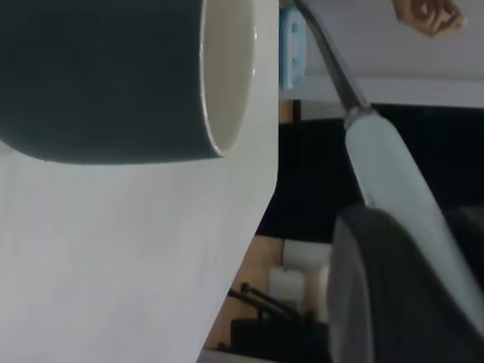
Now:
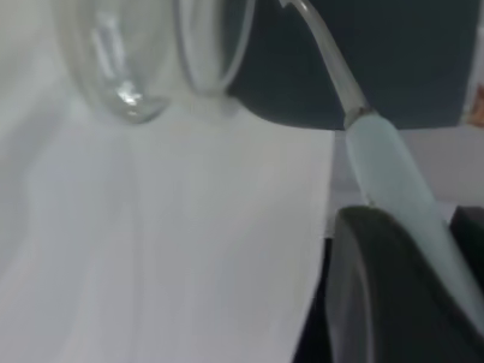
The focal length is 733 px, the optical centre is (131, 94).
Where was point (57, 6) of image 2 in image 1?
out of view
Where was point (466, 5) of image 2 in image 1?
[178, 54]
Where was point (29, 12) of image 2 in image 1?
out of view
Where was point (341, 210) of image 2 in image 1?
on the gripper
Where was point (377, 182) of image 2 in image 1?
moved
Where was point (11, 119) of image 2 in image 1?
out of view
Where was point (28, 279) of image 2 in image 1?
out of view
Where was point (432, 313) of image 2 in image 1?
on the gripper
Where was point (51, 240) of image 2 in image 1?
out of view
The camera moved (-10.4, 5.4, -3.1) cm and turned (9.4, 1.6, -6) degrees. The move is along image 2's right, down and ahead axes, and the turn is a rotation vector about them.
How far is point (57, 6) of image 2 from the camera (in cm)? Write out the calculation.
In image 1: out of view, so can't triangulate
Depth by eye ≈ 16.3 cm
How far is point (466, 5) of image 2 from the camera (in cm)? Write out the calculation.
In image 1: (178, 54)
Lens distortion: small
Corrected for the turn = (178, 54) rotated by (-9.4, -1.6, 6) degrees = (155, 178)
Parallax in x = 155 - 466 = -311 px
Pixels from centre = 155 - 131 = 24 px
Depth = (focal length × move right - pixels from centre × move ahead) / parallax = (733 × (-10.4) - 24 × (-3.1)) / (-311) = (-7623.2 - (-74.4)) / (-311) = -7548.8 / (-311) = 24.3 cm
